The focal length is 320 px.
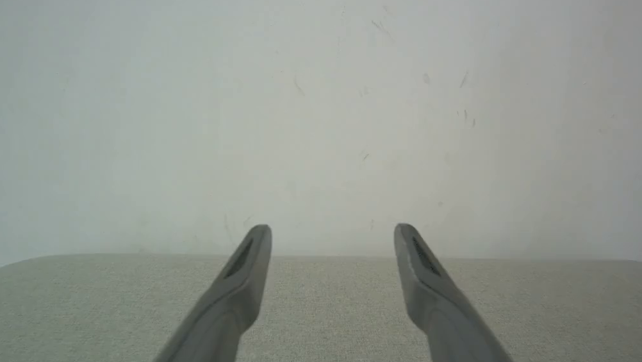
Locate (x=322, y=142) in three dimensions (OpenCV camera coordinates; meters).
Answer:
(0.002, -0.065, 0.537)

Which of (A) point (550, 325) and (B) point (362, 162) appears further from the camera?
(B) point (362, 162)

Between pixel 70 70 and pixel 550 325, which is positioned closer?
pixel 550 325

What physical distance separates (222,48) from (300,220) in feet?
1.008

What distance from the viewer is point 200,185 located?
1.830 feet

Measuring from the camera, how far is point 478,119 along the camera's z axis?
1.743 ft

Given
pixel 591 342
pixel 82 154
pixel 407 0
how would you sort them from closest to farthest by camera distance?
1. pixel 591 342
2. pixel 407 0
3. pixel 82 154

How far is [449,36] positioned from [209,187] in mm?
463

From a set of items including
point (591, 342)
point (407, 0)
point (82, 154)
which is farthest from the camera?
point (82, 154)

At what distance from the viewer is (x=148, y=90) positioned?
1.642ft

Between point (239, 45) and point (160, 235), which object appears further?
point (160, 235)

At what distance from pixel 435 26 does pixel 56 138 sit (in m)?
0.620

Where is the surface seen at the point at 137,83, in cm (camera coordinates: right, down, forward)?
(-27.6, -14.7, 49.6)

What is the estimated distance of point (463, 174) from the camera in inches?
22.30

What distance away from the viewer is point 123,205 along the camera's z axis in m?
0.566

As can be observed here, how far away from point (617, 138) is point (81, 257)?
0.921 metres

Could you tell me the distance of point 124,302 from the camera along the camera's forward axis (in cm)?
34.6

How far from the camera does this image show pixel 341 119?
1.720ft

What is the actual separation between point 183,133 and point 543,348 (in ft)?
1.809

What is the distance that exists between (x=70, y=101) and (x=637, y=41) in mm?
937

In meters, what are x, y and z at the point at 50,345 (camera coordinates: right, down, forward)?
(-0.241, 0.146, 0.285)

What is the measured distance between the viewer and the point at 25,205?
55.9cm

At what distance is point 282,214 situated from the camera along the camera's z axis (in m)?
0.580
